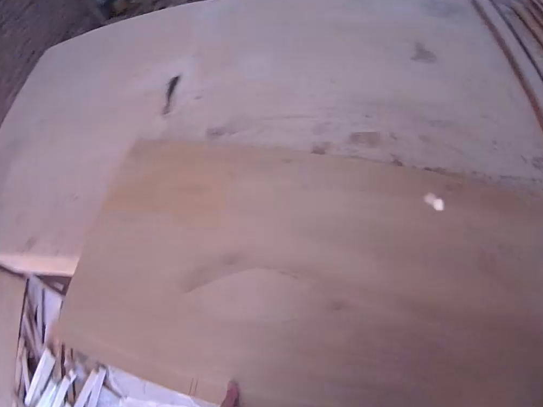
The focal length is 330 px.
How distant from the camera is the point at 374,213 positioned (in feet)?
2.316

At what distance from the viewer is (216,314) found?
638 mm

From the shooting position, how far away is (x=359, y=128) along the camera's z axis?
85.0 cm

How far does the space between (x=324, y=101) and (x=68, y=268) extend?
33.30 inches

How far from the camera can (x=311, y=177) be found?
2.597 ft

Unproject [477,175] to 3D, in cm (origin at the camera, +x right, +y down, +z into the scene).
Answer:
(52.3, -8.1, 72.9)

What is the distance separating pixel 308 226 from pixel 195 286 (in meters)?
0.274

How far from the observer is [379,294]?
1.980 ft

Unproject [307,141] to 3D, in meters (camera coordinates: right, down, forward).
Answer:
(0.092, -0.163, 0.862)

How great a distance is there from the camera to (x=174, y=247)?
72.5 centimetres

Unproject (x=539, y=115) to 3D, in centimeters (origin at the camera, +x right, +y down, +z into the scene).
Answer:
(85.5, -30.8, 78.9)

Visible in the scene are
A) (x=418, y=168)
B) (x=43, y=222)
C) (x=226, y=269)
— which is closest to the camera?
(x=226, y=269)

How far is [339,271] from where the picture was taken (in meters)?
0.643

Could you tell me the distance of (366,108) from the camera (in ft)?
2.878

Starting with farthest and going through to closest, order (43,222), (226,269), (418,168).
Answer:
(43,222), (418,168), (226,269)

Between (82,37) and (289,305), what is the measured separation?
4.353 feet

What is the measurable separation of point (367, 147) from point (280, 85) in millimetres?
329

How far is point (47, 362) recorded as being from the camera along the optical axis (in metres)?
1.304

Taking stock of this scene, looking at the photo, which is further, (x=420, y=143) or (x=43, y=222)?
(x=43, y=222)

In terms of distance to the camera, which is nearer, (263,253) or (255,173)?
(263,253)

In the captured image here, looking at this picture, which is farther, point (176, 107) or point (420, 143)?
point (176, 107)

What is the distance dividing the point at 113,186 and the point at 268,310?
1.828 ft

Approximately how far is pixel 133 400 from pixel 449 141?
1682 millimetres
